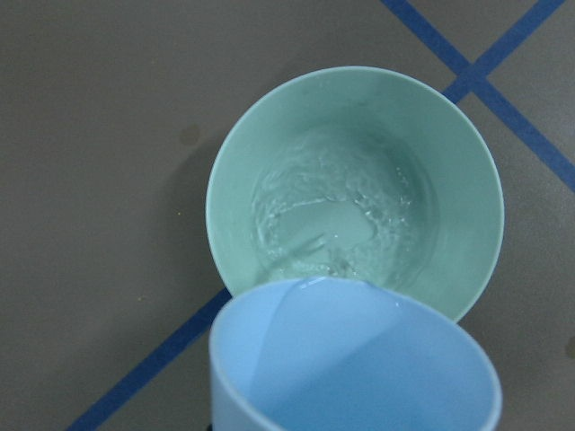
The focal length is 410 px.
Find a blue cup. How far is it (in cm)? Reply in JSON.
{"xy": [316, 354], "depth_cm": 15.1}
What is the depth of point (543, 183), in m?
0.21
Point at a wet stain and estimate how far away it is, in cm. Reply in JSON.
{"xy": [570, 349], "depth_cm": 20.4}
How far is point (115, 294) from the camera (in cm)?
21.4
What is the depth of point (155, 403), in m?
0.21
